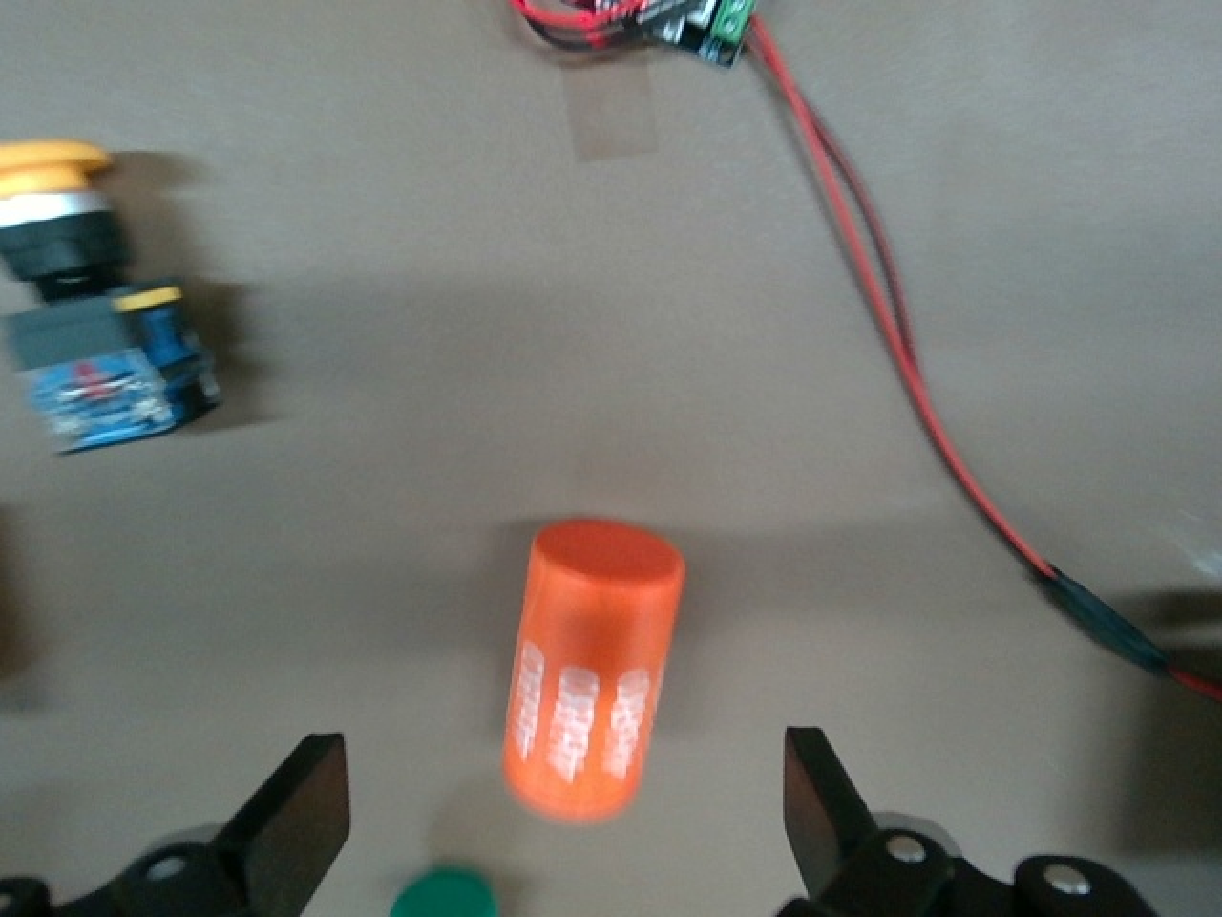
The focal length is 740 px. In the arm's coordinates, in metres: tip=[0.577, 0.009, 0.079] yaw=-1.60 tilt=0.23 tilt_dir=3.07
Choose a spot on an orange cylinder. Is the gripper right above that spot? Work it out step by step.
Orange cylinder: pixel (604, 581)
Going straight down, the gripper lands at: (581, 637)
Error right in the picture ≈ 0.007 m
Error up in the picture ≈ 0.016 m
Picture right, in the arm's axes = (cos(yaw), sin(yaw)) = (cos(-1.60), sin(-1.60)) = (-0.029, -1.000)
Picture up, in the arm's axes = (-sin(yaw), cos(yaw)) = (1.000, -0.029)
Move = error right · picture right + error up · picture up = 0.007 · (-0.029, -1.000) + 0.016 · (1.000, -0.029) = (0.016, -0.007) m
Target = tip + move = (0.577, 0.009) + (0.016, -0.007) = (0.593, 0.002) m
Length of the move = √(0.016² + (-0.007)²) = 0.017 m
Lined up (within 0.02 m)? 0.017 < 0.02, so yes
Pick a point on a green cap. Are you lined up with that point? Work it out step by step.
Green cap: pixel (447, 889)
Going straight down, the gripper lands at: (581, 637)
Error right in the picture ≈ -0.056 m
Error up in the picture ≈ -0.126 m
Picture right, in the arm's axes = (cos(yaw), sin(yaw)) = (cos(-1.60), sin(-1.60)) = (-0.029, -1.000)
Picture up, in the arm's axes = (-sin(yaw), cos(yaw)) = (1.000, -0.029)
Move = error right · picture right + error up · picture up = -0.056 · (-0.029, -1.000) + (-0.126) · (1.000, -0.029) = (-0.124, 0.060) m
Target = tip + move = (0.577, 0.009) + (-0.124, 0.060) = (0.453, 0.069) m
Length of the move = √((-0.124)² + 0.060²) = 0.138 m
Lined up (within 0.02 m)? 0.138 ≥ 0.02, so no
